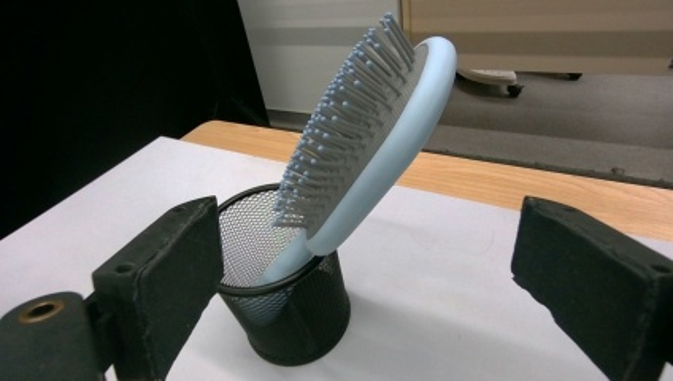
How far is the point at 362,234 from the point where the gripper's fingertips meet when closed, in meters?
0.217

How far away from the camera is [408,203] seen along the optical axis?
0.348m

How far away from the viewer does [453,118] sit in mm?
1624

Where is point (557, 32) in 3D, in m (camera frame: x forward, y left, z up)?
(1.068, -0.698, 0.496)

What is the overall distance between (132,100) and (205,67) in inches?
12.01

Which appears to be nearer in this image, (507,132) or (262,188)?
(262,188)

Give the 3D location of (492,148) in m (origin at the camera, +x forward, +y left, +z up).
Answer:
(1.401, -0.645, 0.174)

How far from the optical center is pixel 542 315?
0.789ft

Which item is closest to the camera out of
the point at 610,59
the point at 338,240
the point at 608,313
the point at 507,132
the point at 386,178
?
the point at 608,313

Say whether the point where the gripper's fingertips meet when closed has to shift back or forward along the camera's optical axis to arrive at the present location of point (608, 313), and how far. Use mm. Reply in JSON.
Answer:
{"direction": "back", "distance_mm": 44}

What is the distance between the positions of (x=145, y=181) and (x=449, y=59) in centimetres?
44.9

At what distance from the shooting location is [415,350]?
23.6 centimetres

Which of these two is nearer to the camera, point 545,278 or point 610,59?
point 545,278

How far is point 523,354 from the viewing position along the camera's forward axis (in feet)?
0.731

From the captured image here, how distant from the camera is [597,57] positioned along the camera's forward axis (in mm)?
1063

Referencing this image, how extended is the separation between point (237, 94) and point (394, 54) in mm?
1487

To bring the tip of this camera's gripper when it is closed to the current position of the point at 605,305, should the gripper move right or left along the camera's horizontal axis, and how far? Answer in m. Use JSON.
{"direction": "right", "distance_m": 0.045}

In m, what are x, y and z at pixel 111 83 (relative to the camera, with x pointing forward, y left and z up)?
(1.234, 0.805, 0.389)

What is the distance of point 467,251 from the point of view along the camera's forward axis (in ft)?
0.957

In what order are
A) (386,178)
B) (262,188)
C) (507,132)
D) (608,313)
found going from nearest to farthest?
(608,313), (386,178), (262,188), (507,132)

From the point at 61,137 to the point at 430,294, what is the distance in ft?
4.449

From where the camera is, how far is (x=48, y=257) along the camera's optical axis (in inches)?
14.54

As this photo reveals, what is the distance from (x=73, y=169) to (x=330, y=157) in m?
1.408

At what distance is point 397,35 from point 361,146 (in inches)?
1.67

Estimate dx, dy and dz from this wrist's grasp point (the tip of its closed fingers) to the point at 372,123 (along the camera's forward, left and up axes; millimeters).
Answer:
(16, -5, 34)

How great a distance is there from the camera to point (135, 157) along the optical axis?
20.24 inches

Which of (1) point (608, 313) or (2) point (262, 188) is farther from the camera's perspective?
(2) point (262, 188)
